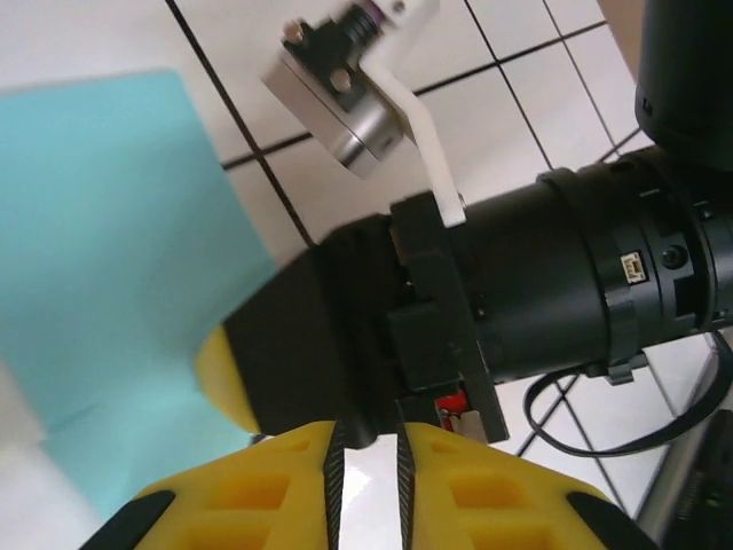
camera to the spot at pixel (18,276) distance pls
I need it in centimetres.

14.4 centimetres or so.

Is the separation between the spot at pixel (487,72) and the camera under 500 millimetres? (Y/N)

Y

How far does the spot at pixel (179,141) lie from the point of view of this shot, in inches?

7.1 inches.

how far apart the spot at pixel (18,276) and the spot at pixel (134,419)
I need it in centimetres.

My estimate is 6.0 centimetres.

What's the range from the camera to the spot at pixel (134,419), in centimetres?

That's 15.4 centimetres.

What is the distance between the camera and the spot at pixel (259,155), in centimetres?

19.9 centimetres.

